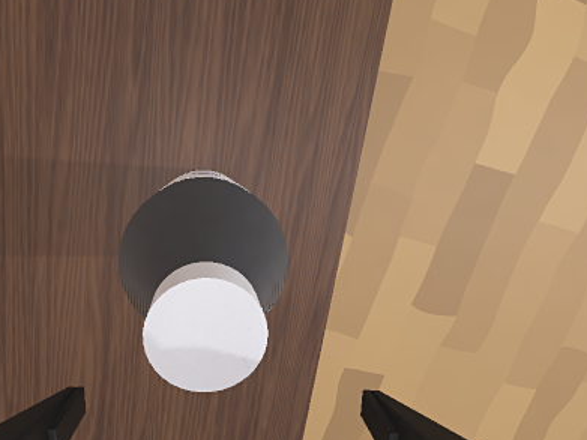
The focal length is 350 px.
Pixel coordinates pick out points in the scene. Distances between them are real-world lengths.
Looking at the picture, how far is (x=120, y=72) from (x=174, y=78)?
0.125 ft

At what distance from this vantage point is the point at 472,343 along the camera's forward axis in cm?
34.9

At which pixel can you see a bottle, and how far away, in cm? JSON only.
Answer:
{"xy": [204, 298], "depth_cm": 7.7}

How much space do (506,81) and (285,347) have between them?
0.27 meters

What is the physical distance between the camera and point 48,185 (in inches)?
8.95

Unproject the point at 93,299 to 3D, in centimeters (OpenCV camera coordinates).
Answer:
(-16.3, 6.4, 24.9)

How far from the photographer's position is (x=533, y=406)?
1.247ft

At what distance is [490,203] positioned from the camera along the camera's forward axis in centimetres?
32.7

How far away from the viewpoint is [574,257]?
1.173 ft

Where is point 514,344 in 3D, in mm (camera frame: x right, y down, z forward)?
(192, 115, 360)

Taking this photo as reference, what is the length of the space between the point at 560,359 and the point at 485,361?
7.4 centimetres

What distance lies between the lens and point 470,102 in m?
0.31

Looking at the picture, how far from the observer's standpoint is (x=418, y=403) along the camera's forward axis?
0.35 m

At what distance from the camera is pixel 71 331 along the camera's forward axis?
248 millimetres
